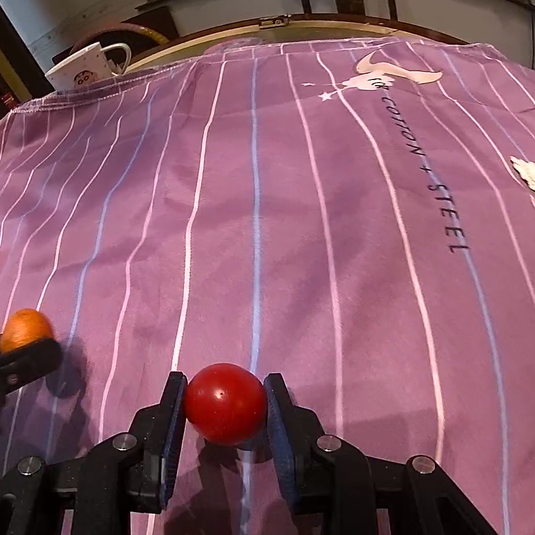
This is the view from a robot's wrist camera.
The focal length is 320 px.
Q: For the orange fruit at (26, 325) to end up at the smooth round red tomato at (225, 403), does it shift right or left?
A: Right
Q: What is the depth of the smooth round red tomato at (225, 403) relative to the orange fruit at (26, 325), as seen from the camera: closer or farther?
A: Closer
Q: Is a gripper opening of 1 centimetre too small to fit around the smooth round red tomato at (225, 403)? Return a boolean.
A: True
